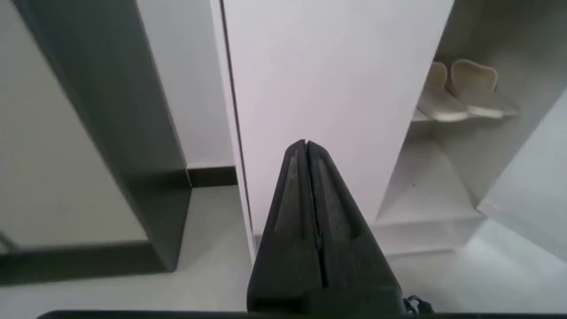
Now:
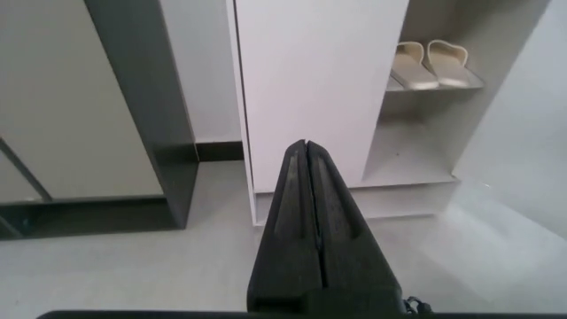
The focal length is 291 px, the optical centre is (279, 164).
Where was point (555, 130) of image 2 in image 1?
out of view
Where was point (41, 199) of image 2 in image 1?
[6, 250]
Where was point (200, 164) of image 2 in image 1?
[193, 190]
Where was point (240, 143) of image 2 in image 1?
[234, 165]
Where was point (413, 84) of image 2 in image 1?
[437, 114]
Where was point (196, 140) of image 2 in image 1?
[187, 165]
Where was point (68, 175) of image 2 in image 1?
[35, 221]
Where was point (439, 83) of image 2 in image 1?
[469, 114]
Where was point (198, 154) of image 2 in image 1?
[190, 180]
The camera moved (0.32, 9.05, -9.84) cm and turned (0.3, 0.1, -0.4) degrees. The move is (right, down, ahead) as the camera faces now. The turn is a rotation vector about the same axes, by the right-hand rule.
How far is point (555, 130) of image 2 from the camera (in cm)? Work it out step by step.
Match in image 1: out of view, so can't triangulate
Depth by eye: about 58.5 cm
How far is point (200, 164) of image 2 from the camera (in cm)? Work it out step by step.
Match in image 1: (193, 190)
Lens distortion: small
Without the rotation = (193, 190) rotated by (-0.3, -0.1, 0.4) degrees = (192, 191)
Parallax in y = 191 - 164 = 27 px
Pixels from centre = 191 - 164 = 27 px
Depth = (focal length * move down - pixels from centre * move ahead) / parallax = (291 * 9.05 - 27 * (-9.84)) / 27 = (2633.55 - (-265.68)) / 27 = 2899.23 / 27 = 107.4 cm
